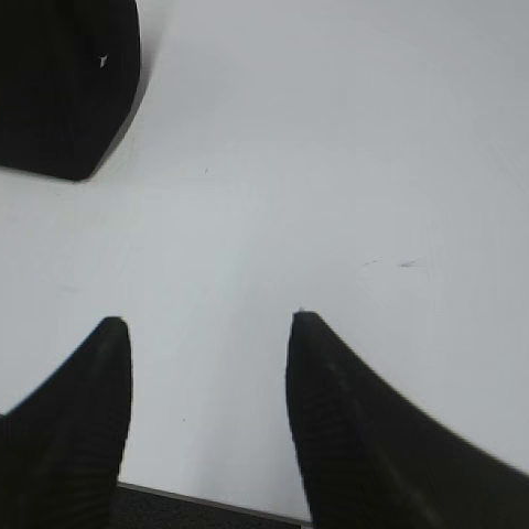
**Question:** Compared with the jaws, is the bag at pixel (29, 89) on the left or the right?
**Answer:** Left.

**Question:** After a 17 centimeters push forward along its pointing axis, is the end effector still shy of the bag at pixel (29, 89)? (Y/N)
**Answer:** Y.

